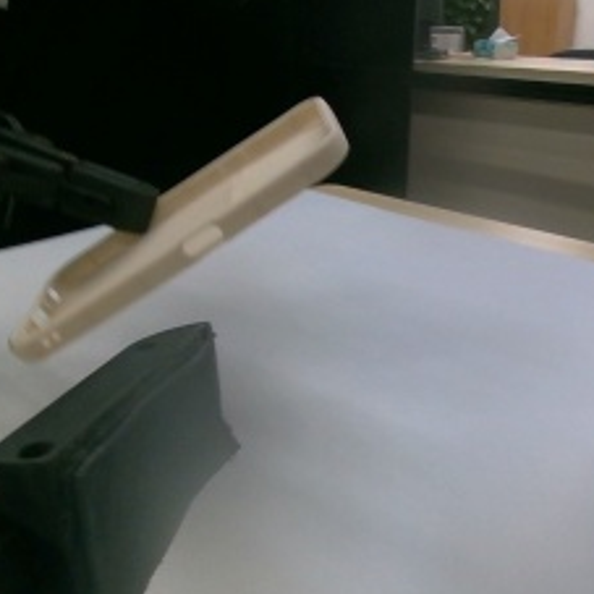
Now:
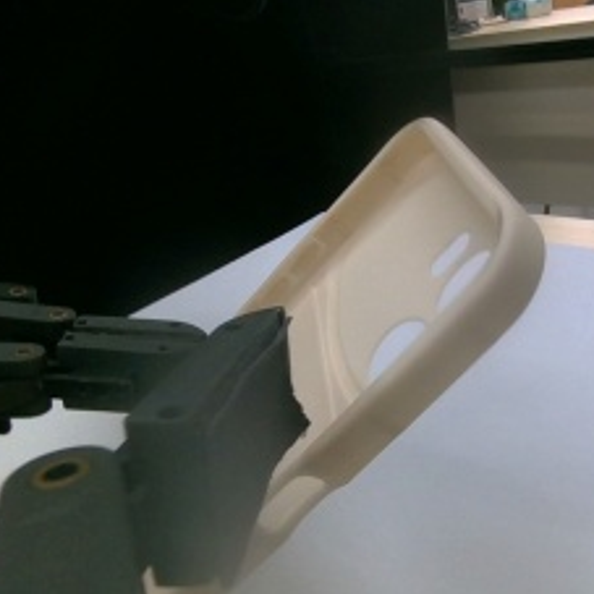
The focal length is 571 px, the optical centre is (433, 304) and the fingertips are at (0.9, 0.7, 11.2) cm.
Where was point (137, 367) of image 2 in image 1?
[116, 195]
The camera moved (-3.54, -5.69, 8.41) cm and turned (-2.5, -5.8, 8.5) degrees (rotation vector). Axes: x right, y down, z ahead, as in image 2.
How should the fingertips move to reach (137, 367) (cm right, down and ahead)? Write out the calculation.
In image 1: (116, 195)
Lens distortion: small
Without the rotation = (116, 195) rotated by (2.5, 5.8, -8.5) degrees = (172, 217)
Parallax in y = 217 - 367 = -150 px
Pixels from centre = 217 - 304 = -87 px
Depth = (focal length * move down - pixels from centre * move ahead) / parallax = (571 * (-5.69) - (-87) * 8.41) / (-150) = (-3248.99 - (-731.67)) / (-150) = -2517.32 / (-150) = 16.8 cm
Right of the camera = (x - centre x) * depth / focal length = (137 - 433) * 16.8 / 571 = -8.7 cm
Down from the camera = (y - centre y) * depth / focal length = (367 - 304) * 16.8 / 571 = 1.9 cm
From the fingertips = (right, down, depth) - fingertips = (-8.7, 1.9, 16.8) - (0.9, 0.7, 11.2) = (-9.6, 1.2, 5.6) cm
If I closed now, would that point be between the fingertips? no
